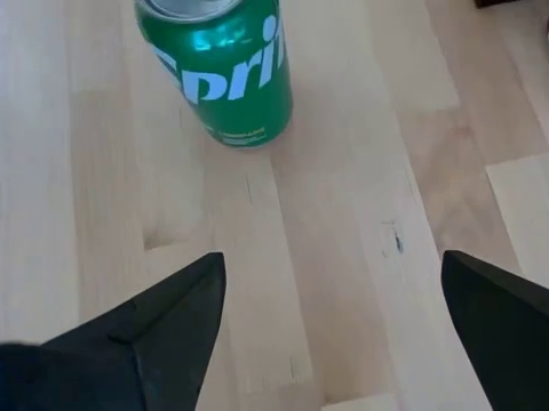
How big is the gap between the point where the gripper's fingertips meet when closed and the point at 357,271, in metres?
0.134

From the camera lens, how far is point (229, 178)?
0.853ft

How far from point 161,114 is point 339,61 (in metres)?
0.138

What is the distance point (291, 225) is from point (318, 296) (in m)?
0.049

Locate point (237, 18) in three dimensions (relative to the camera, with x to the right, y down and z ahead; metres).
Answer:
(-0.015, -0.078, 0.155)

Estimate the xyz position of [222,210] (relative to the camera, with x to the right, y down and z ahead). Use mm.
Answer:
(-35, 3, 255)

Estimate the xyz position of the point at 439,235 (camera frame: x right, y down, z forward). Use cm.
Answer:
(10.8, 2.0, 23.5)

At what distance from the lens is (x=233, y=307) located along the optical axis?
9.35 inches

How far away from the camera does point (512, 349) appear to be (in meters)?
0.073

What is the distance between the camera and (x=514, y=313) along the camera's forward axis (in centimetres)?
7.2

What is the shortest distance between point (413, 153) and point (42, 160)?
0.266 meters

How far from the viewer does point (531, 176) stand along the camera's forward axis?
23.8 centimetres

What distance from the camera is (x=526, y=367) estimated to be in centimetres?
6.9

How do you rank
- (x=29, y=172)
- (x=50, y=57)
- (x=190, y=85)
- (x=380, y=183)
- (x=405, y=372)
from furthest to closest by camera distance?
(x=50, y=57) → (x=29, y=172) → (x=380, y=183) → (x=405, y=372) → (x=190, y=85)

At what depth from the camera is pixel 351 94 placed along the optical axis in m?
0.267

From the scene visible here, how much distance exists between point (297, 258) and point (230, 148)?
3.59 inches

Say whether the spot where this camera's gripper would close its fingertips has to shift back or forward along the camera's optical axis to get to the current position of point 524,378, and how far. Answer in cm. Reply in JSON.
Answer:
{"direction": "back", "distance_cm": 3.9}

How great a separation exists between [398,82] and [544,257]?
0.153 meters

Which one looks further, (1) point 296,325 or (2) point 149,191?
(2) point 149,191

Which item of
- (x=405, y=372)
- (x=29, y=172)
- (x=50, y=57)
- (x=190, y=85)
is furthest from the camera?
(x=50, y=57)

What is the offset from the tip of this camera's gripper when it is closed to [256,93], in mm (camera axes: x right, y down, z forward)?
(-27, -77, 86)

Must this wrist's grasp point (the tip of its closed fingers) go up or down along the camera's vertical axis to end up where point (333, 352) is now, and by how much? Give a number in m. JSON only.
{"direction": "down", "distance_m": 0.071}

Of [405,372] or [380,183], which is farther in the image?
[380,183]

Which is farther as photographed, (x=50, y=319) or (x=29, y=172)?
(x=29, y=172)

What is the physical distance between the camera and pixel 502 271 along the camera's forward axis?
8.5 centimetres

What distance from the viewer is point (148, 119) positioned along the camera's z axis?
0.279 metres

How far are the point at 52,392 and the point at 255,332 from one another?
0.197 meters
